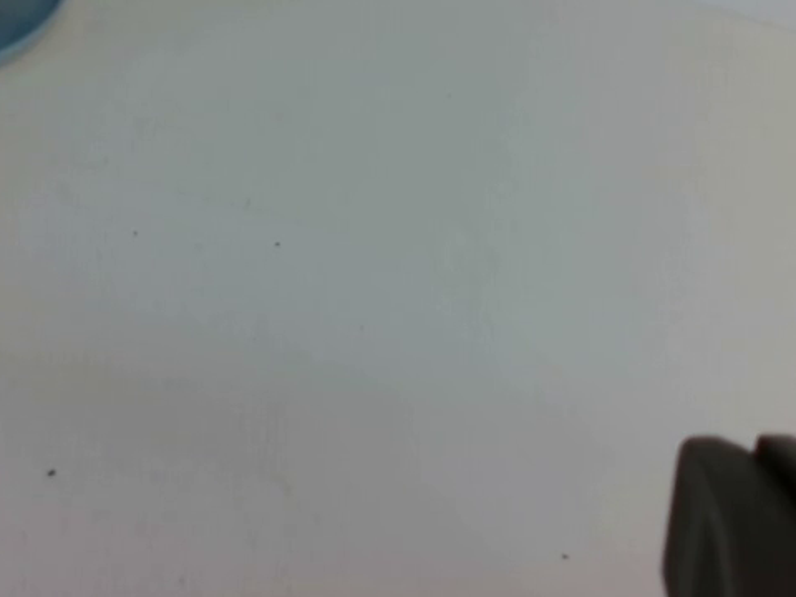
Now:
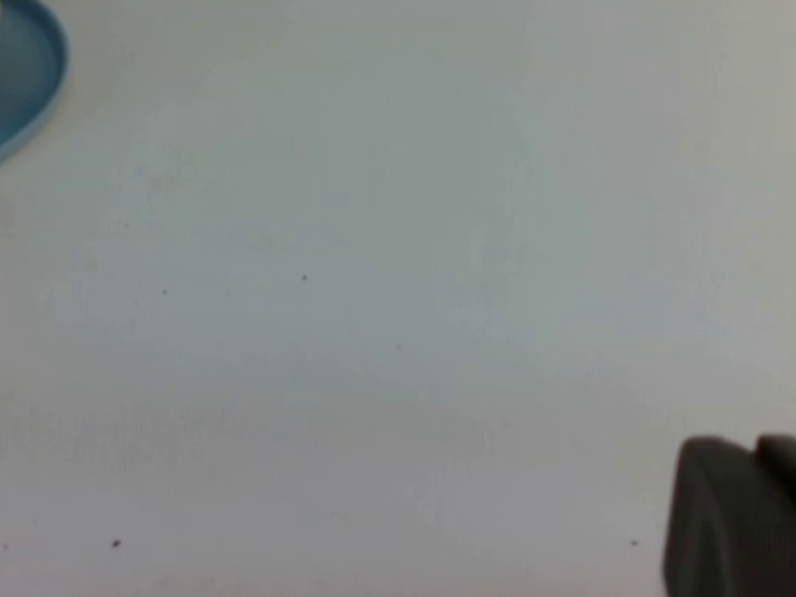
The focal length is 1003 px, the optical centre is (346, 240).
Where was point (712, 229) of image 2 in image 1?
[677, 270]
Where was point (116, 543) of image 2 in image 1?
[51, 472]
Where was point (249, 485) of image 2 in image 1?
[192, 437]
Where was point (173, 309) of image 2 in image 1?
[140, 251]
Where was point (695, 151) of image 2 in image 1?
[672, 193]
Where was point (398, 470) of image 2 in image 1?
[343, 447]
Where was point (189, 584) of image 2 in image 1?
[118, 525]
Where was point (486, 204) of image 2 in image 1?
[465, 206]
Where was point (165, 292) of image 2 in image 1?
[134, 233]
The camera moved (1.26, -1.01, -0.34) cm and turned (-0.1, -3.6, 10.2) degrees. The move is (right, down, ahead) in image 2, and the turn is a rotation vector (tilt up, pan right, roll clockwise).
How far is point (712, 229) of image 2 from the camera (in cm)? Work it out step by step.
Same point in image 1: (677, 270)
Lens distortion: small
Corrected for the turn = (677, 270) rotated by (0.1, 3.6, -10.2) degrees = (748, 203)
Shift in x = 748 - 712 = 36 px
Pixels from centre = 748 - 346 = 402 px
Depth = (focal length × move right - pixels from centre × move ahead) / shift = (1003 × 1.26 - 402 × (-0.34)) / 36 = (1263.78 - (-136.68)) / 36 = 1400.46 / 36 = 38.9 cm
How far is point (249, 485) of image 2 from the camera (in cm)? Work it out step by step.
Same point in image 1: (192, 437)
Lens distortion: small
Corrected for the turn = (192, 437) rotated by (0.1, 3.6, -10.2) degrees = (292, 452)
Shift in x = 292 - 249 = 43 px
Pixels from centre = 292 - 346 = -54 px
Depth = (focal length × move right - pixels from centre × move ahead) / shift = (1003 × 1.26 - (-54) × (-0.34)) / 43 = (1263.78 - 18.36) / 43 = 1245.42 / 43 = 29.0 cm
